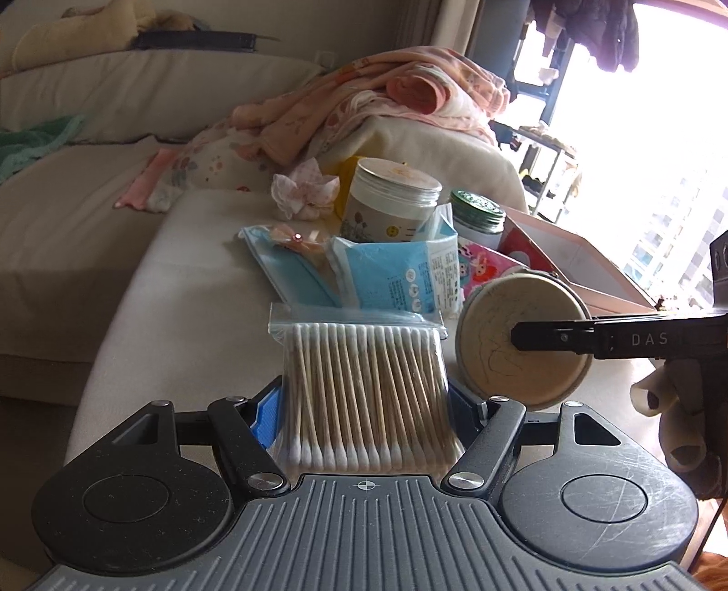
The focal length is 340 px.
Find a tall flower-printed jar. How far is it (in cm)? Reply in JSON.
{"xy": [390, 200], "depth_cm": 25.1}
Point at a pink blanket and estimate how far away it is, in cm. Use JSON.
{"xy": [289, 120], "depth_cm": 46.4}
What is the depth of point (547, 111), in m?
2.131
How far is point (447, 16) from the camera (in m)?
0.602
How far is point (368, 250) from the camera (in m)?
0.208
